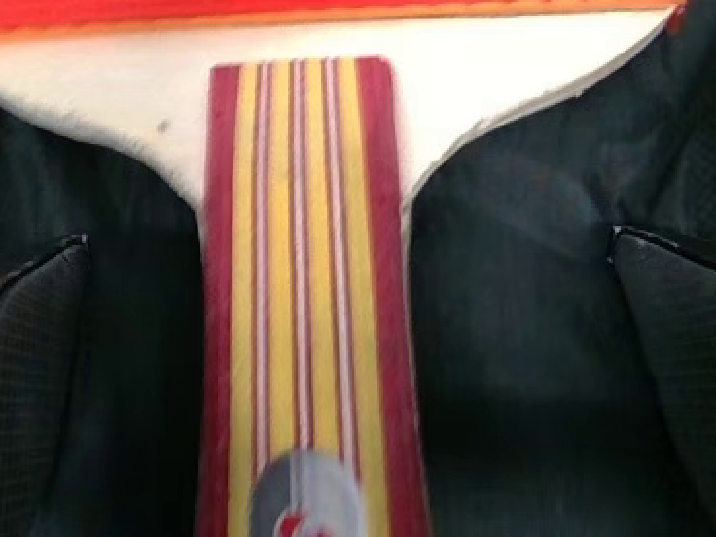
Give me the depth of pixel <691, 364>.
a. 9.0 centimetres
b. 16.3 centimetres
c. 29.4 centimetres
d. 53.0 centimetres
a.
Depth reading at pixel <158, 339>?
a. 10.0 centimetres
b. 21.9 centimetres
a.
distance from camera to pixel <214, 364>?
a. 15.4 centimetres
b. 29.3 centimetres
c. 8.1 centimetres
d. 4.3 centimetres
c.
Between pixel <214, 364> and pixel <611, 178>, what's the distance?
a. 4.1 centimetres
b. 6.4 centimetres
b.
